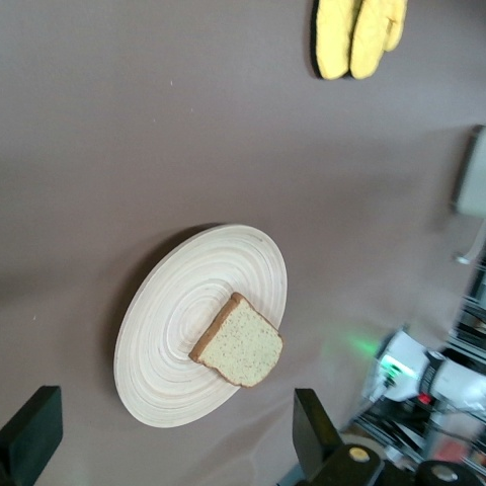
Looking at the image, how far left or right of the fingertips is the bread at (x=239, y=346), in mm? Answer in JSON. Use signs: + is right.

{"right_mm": 62}

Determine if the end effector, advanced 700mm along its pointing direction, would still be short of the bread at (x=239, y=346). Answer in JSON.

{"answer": false}

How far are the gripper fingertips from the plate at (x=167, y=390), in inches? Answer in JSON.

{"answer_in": 15.7}

